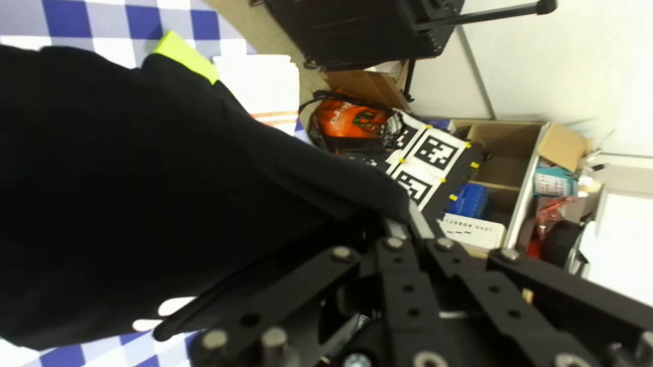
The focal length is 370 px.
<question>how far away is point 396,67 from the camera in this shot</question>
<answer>The depth is 173.8 cm.</answer>
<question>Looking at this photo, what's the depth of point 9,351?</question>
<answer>Close to 44.6 cm.</answer>
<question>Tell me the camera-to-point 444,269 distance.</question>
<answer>11.4 cm or so.</answer>
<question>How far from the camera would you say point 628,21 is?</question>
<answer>116.4 cm or so.</answer>
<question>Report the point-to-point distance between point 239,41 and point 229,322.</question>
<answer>I get 56.1 cm.</answer>
